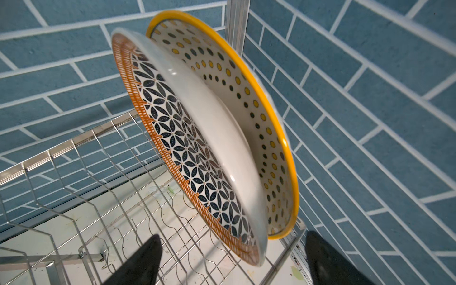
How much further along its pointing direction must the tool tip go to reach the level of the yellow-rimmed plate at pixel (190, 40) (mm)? approx. 62 millimeters
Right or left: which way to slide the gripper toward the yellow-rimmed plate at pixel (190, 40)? left
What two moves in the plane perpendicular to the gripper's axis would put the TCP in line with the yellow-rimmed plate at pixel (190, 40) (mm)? 27 millimeters left and 100 millimeters up
